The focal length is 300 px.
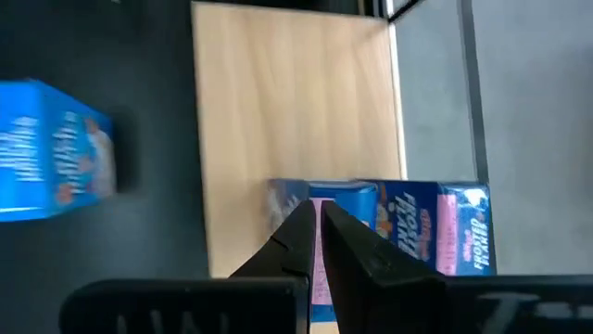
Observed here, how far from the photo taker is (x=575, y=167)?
5.658 ft

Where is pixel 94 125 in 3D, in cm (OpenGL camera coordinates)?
(-15.9, 3.3, -23.7)

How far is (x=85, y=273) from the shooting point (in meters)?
0.267

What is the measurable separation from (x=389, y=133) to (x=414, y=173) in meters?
1.161

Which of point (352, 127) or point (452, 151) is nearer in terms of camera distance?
point (352, 127)

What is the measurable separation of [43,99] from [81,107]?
0.169ft

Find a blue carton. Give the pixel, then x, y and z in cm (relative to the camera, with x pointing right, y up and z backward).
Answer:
(409, 227), at (7.8, -4.2, -20.8)

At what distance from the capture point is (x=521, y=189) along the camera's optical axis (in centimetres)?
159.5

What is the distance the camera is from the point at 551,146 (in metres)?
1.671

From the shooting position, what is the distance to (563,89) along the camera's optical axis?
67.35 inches

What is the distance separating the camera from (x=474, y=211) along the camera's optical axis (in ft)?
0.618

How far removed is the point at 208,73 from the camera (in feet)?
0.869

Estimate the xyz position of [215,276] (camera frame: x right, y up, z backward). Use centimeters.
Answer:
(-6.9, -9.4, -25.9)

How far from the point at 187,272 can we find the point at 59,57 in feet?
0.745

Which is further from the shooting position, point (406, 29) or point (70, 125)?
point (406, 29)

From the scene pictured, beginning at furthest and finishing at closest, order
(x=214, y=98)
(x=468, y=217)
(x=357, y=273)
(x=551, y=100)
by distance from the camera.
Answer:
(x=551, y=100), (x=214, y=98), (x=468, y=217), (x=357, y=273)

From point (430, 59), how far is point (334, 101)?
135.8 cm

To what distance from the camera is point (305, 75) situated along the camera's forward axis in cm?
29.1
